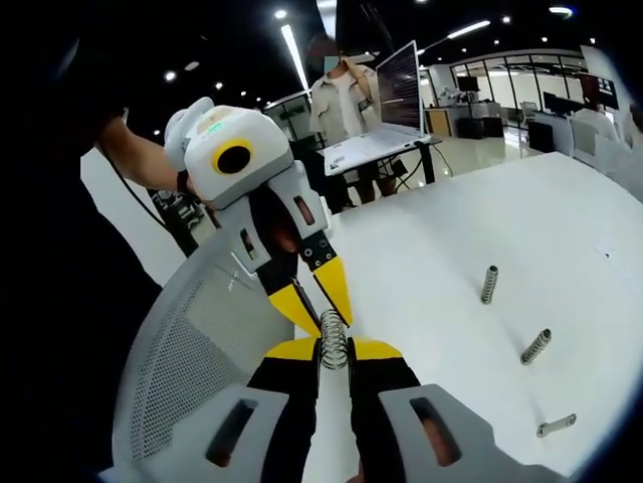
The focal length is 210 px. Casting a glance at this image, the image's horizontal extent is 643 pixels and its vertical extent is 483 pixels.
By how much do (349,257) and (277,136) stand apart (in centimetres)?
30.3

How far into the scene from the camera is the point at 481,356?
0.170 meters

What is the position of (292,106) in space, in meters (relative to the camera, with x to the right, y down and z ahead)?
(-0.977, -3.619, 4.601)

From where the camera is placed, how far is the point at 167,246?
1.817 m

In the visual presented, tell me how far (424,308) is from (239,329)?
0.267 metres

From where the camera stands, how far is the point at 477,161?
2.392 meters

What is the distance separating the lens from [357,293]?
32.5cm

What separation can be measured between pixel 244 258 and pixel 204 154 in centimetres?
8.0

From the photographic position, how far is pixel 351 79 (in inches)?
33.68

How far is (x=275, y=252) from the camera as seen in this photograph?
0.157 m

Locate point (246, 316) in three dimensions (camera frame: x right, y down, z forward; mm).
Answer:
(-132, 110, 303)

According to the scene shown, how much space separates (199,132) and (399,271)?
321mm

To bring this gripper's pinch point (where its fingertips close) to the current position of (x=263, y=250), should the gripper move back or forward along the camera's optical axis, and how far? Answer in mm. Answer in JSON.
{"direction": "forward", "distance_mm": 25}

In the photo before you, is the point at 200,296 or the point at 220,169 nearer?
the point at 220,169

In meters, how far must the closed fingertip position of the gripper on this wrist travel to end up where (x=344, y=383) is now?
0.131

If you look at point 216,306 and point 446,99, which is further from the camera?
point 446,99

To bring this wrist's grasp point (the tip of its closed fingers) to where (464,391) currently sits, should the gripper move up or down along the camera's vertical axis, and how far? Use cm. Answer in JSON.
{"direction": "down", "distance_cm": 8.9}

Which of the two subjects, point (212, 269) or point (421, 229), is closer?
point (212, 269)

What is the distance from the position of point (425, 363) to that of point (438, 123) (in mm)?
5308

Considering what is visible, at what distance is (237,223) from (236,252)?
0.022 m

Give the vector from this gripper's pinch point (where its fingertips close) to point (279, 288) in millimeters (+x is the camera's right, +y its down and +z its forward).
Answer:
(-39, -32, 18)

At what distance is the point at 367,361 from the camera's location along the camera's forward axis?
0.270 ft

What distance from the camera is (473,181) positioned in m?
0.487

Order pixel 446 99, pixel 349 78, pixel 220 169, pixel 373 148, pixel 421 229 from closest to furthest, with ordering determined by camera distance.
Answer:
pixel 220 169, pixel 421 229, pixel 373 148, pixel 349 78, pixel 446 99

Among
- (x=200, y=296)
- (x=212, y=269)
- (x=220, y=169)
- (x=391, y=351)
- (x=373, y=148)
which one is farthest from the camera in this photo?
(x=373, y=148)

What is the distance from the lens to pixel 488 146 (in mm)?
2852

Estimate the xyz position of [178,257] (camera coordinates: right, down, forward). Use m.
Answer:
(-1.703, 0.123, 1.939)
